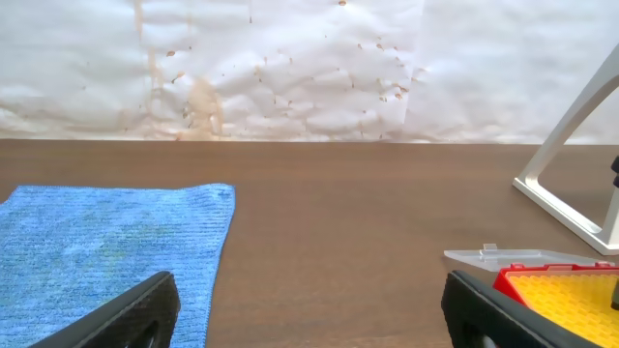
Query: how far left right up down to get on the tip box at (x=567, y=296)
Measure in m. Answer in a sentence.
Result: Pointing the fingers straight at the tip box at (x=567, y=296) calls for a shift of 0.195 m right and 0.115 m down.
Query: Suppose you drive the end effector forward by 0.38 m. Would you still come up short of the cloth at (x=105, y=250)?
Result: No.
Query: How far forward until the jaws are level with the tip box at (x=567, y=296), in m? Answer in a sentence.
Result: To be level with the tip box at (x=567, y=296), the gripper must still advance 0.113 m.
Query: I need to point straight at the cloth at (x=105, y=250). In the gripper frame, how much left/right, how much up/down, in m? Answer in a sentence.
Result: The in-plane displacement from the gripper axis to the cloth at (x=105, y=250) amounts to 0.226 m left and 0.150 m down.
